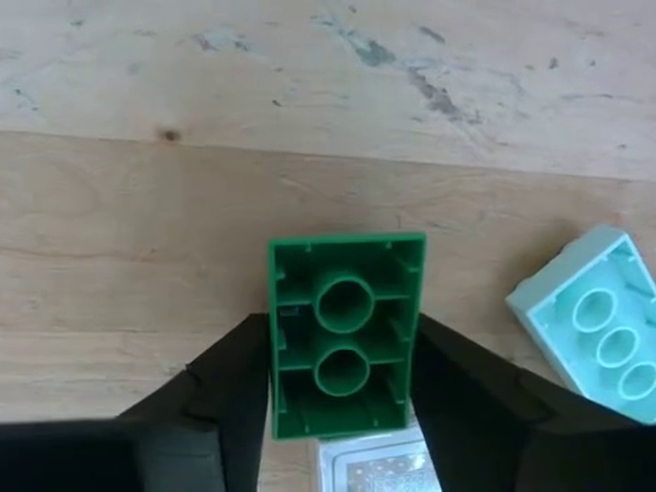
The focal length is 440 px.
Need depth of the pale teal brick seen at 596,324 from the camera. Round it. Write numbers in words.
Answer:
Twelve centimetres
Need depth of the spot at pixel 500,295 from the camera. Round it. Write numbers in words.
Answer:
Thirteen centimetres
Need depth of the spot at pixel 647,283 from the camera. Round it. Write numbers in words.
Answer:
Twelve centimetres
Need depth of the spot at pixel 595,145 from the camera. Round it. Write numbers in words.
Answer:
Twelve centimetres
